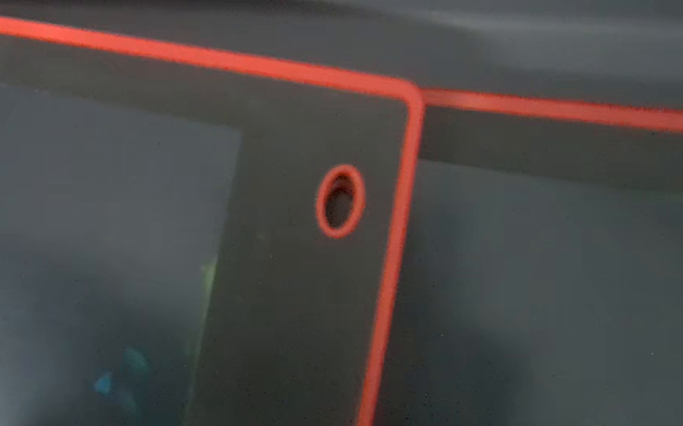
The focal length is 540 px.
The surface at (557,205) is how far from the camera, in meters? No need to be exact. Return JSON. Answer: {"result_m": 0.10}
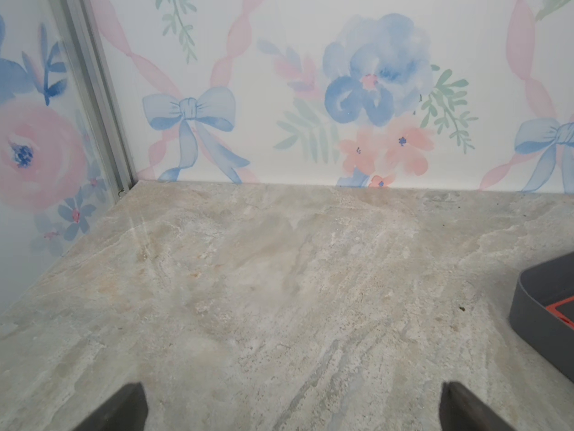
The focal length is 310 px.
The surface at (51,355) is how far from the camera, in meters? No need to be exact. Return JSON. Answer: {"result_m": 0.24}
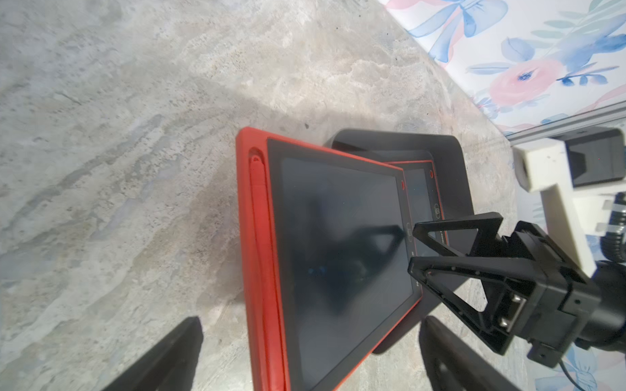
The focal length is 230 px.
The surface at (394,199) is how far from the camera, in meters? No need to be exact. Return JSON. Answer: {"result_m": 0.23}
